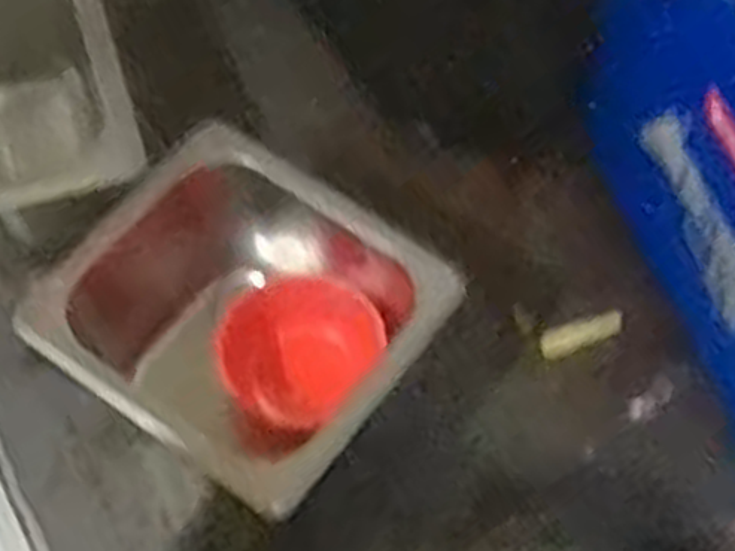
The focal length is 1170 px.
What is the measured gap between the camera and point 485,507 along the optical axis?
64.0 centimetres

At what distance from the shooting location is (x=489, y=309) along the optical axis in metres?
0.705

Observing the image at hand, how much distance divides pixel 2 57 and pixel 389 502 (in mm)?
368

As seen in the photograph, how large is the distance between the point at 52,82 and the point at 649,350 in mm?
411

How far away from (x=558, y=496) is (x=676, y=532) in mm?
66

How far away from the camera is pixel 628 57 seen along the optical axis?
62.0 centimetres

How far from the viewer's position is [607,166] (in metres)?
0.654

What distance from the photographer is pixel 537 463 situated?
0.652 m

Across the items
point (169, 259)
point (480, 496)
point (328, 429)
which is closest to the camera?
point (328, 429)

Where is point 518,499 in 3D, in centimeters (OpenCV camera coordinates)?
(8.3, 12.4, 64.1)

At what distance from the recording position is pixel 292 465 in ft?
1.824

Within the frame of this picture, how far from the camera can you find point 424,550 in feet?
2.064

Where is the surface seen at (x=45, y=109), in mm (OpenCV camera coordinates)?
(-207, -106, 765)

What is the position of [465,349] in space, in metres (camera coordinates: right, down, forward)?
(0.058, 0.044, 0.692)

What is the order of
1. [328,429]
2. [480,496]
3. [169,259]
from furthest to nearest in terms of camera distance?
[169,259] → [480,496] → [328,429]

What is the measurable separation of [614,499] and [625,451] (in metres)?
0.029

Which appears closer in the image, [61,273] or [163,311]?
[61,273]

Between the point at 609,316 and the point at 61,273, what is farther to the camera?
the point at 609,316

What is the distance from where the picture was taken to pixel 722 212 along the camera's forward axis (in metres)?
0.601

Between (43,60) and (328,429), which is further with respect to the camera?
(43,60)

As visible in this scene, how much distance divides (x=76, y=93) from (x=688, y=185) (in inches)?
15.39

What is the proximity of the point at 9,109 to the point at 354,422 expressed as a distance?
34.4 centimetres

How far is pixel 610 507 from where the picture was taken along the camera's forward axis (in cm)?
63.0
